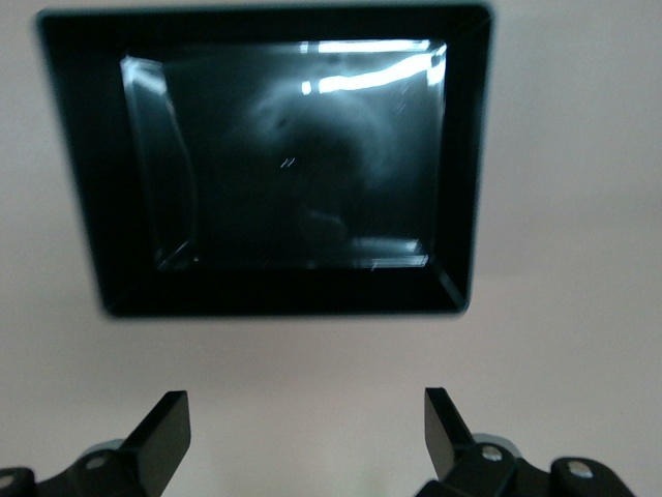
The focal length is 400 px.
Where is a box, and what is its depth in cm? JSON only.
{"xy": [460, 186], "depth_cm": 35.9}
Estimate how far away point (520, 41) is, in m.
0.361
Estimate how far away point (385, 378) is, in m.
0.482
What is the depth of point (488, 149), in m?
0.393
